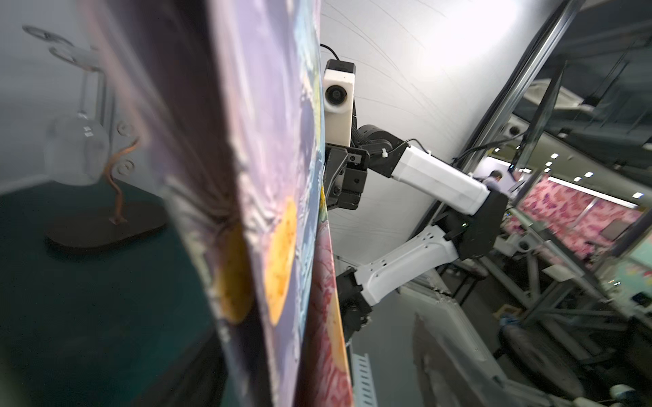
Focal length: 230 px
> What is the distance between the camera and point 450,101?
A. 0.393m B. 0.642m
B. 0.642m
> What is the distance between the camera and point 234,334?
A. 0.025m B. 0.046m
B. 0.046m
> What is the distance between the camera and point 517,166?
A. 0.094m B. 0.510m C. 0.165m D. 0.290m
B. 0.510m
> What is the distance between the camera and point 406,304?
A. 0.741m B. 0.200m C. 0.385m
A. 0.741m
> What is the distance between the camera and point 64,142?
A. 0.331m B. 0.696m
A. 0.331m
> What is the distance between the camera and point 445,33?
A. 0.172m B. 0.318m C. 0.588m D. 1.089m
C. 0.588m
